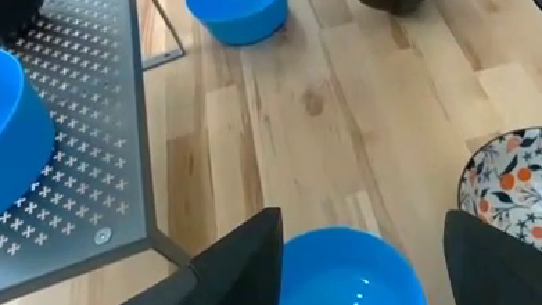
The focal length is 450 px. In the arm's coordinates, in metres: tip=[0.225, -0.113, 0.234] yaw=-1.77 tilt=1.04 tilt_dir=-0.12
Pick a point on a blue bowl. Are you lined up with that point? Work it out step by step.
Blue bowl: pixel (348, 304)
Spot straight below the gripper: below the image
Error right in the image ≈ -0.029 m
Error up in the image ≈ 0.068 m
Image right, in the arm's axes = (cos(yaw), sin(yaw)) = (cos(-1.77), sin(-1.77)) = (-0.198, -0.980)
Image up, in the arm's axes = (-sin(yaw), cos(yaw)) = (0.980, -0.198)
Move = error right × image right + error up × image up = -0.029 × (-0.198, -0.980) + 0.068 × (0.980, -0.198) = (0.072, 0.015) m
New position = tip + move = (0.225, -0.113) + (0.072, 0.015) = (0.297, -0.098) m
Distance to move = √(0.072² + 0.015²) = 0.074 m
Lined up (within 0.02 m)? 0.074 ≥ 0.02, so no
